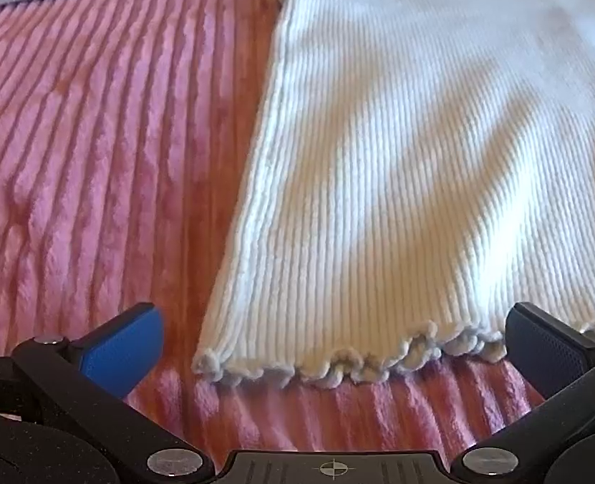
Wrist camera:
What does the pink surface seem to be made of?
It seems to be made of a soft, plush fabric.
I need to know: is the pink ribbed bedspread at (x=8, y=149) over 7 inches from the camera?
yes
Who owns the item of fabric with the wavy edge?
The photo doesn't show who owns it, so I can't tell.
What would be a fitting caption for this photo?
A gripper reaches toward a cream ribbed cloth with a ruffled hem, laid on a pink ribbed cover.
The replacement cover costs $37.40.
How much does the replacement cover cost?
$37.40
